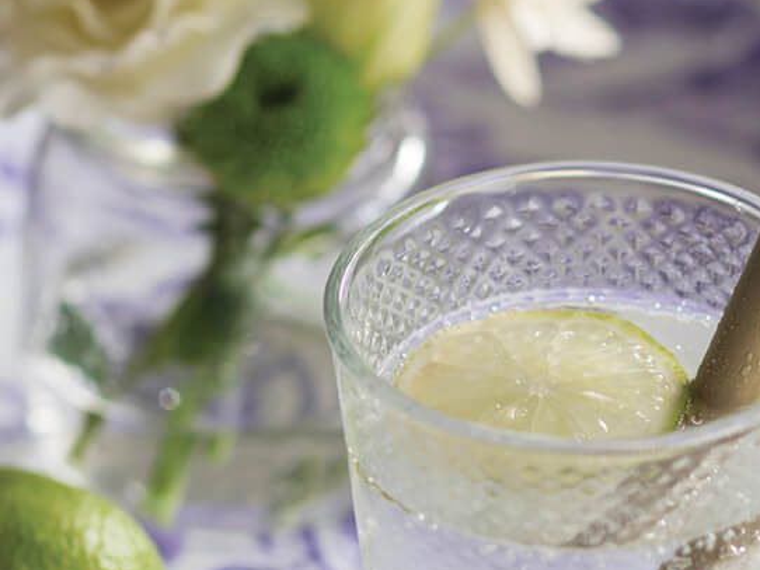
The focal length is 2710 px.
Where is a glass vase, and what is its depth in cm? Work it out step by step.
Pixel: (138, 291)
Edge pixels: (146, 514), (209, 181)
Size in pixels = sqrt((209 - 146)**2 + (514 - 181)**2) = 339 px
True size ~ 7.6 cm
Depth = focal length * true size / size in pixels = 2710 * 7.6 / 339 = 60.8 cm
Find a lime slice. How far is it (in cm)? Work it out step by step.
Pixel: (550, 375)
Edge pixels: (404, 364), (684, 383)
Size in pixels = sqrt((684 - 404)**2 + (383 - 364)**2) = 281 px
True size ~ 4.5 cm
Depth = focal length * true size / size in pixels = 2710 * 4.5 / 281 = 43.4 cm
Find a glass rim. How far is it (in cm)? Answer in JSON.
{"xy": [579, 448], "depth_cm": 39.8}
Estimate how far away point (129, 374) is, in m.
0.607
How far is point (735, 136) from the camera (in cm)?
73.4
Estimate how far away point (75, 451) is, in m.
0.603
